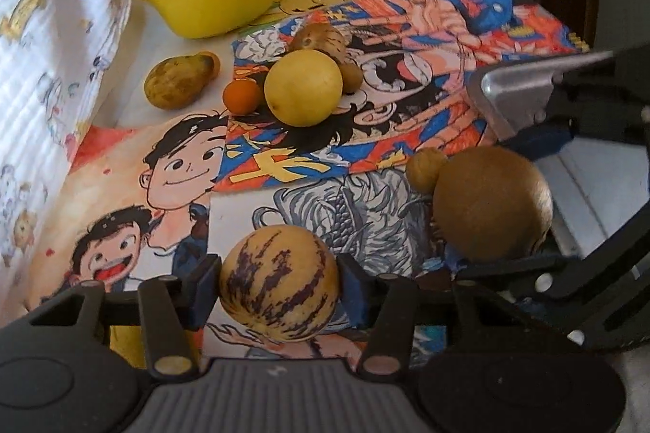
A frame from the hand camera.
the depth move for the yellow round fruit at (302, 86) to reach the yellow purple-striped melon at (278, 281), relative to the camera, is closer
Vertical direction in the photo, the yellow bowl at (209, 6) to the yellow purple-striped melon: down.
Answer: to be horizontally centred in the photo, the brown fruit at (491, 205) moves left.
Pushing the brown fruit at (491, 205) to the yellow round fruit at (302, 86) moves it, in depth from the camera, farther
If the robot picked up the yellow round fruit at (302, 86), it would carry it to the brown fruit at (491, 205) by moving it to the right in the frame.
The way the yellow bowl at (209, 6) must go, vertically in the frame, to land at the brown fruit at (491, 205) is down.
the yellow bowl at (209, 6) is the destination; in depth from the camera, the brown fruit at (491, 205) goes farther
